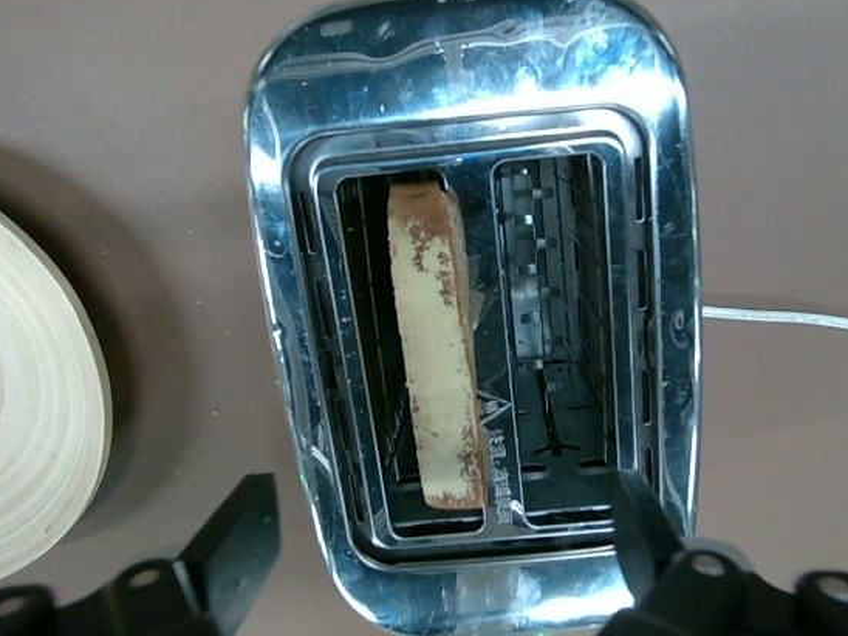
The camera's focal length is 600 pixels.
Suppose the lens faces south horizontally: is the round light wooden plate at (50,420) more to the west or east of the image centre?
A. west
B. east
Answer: B
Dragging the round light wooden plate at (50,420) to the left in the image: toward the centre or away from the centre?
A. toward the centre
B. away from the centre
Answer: B
